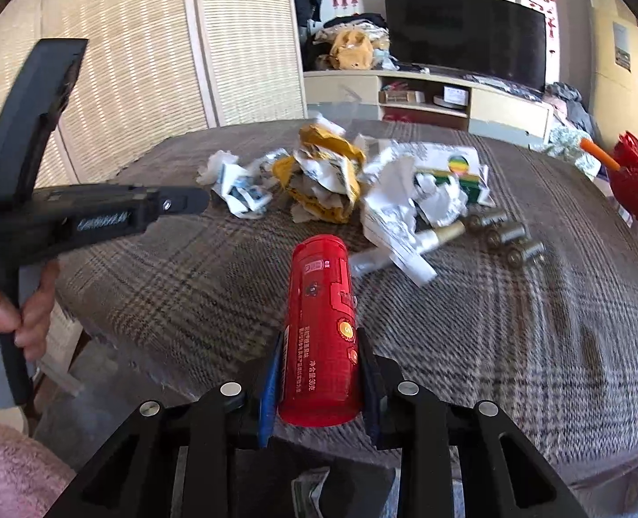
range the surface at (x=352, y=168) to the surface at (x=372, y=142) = 7.3 centimeters
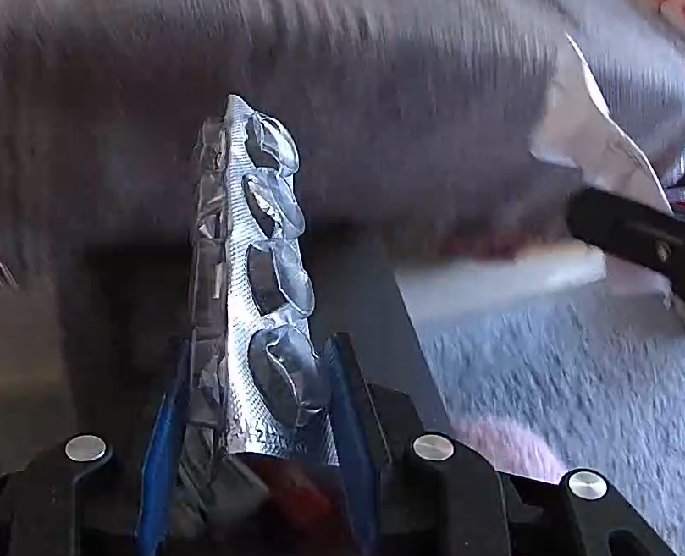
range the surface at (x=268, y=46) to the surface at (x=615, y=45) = 24.6 centimeters
